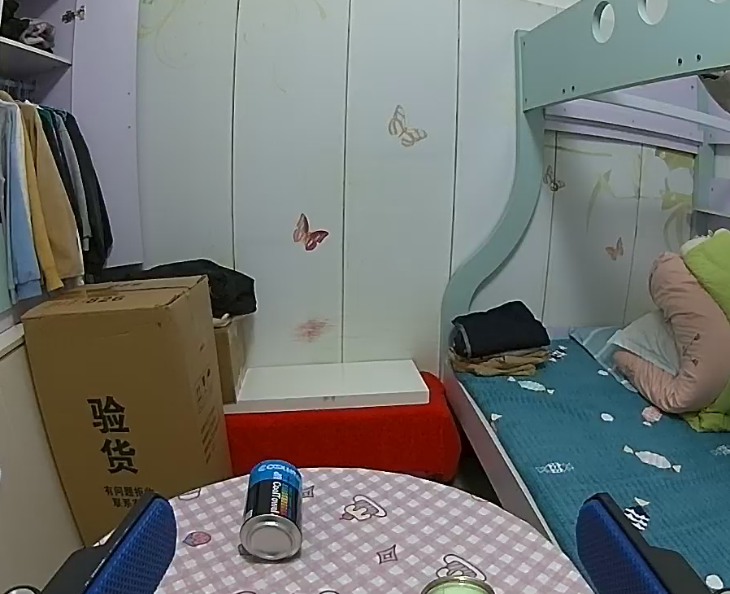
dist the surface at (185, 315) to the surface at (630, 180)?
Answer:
~1.72 m.
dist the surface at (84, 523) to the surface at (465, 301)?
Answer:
~1.51 m.
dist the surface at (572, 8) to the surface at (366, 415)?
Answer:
~1.42 m.
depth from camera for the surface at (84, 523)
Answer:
~1.18 m.
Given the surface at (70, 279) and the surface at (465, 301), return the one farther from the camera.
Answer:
The surface at (465, 301).
